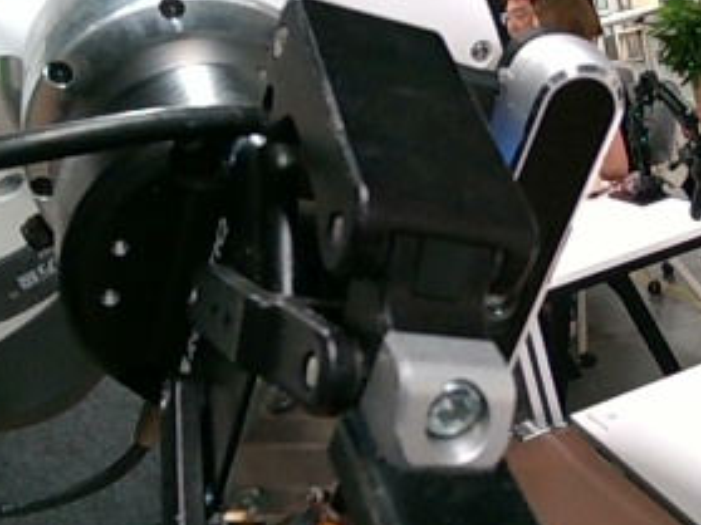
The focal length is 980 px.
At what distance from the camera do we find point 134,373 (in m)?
0.240

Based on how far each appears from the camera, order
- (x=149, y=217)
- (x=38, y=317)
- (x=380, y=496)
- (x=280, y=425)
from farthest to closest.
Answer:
(x=38, y=317)
(x=149, y=217)
(x=280, y=425)
(x=380, y=496)

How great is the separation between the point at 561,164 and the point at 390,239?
0.253ft

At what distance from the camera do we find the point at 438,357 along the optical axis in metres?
0.136

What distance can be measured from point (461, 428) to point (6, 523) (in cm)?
129.0

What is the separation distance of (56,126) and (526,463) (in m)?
1.137

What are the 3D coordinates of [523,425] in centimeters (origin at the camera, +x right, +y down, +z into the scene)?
(24.6, 23.2, 135.2)

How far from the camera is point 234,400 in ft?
0.678

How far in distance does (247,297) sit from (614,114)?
8.6 centimetres

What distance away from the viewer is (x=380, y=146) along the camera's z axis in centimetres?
15.0

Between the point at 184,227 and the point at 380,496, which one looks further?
the point at 184,227

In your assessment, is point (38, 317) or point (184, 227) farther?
point (38, 317)

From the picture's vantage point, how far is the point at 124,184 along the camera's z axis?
0.719 ft

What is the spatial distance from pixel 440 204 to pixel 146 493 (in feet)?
4.116

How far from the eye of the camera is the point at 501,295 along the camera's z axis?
0.478 feet

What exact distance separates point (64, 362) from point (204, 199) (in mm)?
117

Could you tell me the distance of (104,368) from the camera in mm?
240

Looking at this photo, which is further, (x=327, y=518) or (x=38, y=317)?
(x=38, y=317)

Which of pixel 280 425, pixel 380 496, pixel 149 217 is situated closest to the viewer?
pixel 380 496

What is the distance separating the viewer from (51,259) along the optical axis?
284 millimetres

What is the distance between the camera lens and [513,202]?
5.79 inches

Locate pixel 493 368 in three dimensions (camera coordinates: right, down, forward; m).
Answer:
(0.020, 0.015, 0.136)

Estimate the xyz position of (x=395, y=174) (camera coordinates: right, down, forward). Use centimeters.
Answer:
(0.7, -1.3, 14.6)
